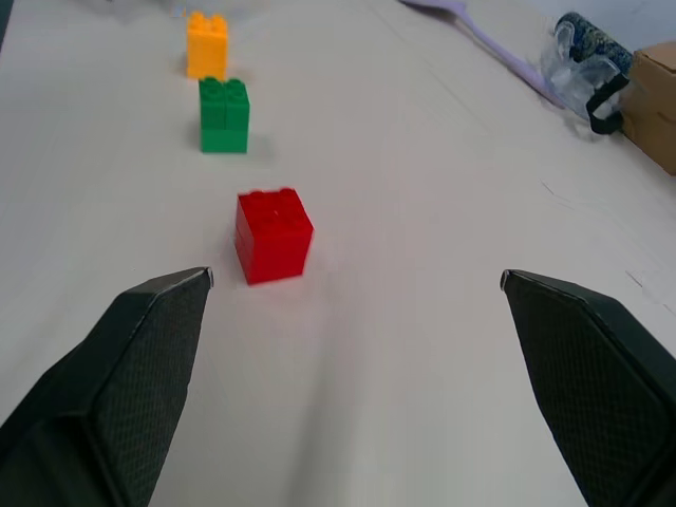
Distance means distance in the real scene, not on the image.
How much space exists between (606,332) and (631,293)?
26.3 cm

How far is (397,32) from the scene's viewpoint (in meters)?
0.501

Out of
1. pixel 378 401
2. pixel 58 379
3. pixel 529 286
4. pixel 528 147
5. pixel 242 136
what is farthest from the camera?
pixel 528 147

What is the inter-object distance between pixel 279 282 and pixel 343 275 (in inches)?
1.45

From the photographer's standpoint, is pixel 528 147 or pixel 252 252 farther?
pixel 528 147

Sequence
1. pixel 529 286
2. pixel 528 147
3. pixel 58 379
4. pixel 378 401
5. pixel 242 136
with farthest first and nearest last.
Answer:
1. pixel 528 147
2. pixel 242 136
3. pixel 378 401
4. pixel 529 286
5. pixel 58 379

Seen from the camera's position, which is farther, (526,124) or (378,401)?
(526,124)

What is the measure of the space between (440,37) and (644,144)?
264 mm

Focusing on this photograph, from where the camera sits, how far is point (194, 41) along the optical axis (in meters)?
0.312

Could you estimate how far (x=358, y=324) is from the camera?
21.5cm

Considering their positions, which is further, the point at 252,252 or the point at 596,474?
the point at 252,252

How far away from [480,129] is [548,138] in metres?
0.080

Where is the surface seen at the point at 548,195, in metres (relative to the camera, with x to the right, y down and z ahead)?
(0.174, -0.045, 0.337)

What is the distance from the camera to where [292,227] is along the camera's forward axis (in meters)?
0.203

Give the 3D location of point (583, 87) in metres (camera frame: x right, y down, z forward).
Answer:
(0.276, -0.182, 0.458)

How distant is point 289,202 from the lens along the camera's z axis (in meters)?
0.212

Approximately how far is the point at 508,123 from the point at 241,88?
0.273m

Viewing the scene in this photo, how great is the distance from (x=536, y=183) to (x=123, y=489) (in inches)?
14.20

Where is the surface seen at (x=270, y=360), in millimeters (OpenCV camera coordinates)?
(-29, 50, 192)

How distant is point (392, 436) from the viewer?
0.585 feet

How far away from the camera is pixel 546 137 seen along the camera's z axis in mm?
413

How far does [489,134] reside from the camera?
386 mm

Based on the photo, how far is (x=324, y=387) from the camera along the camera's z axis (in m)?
0.188
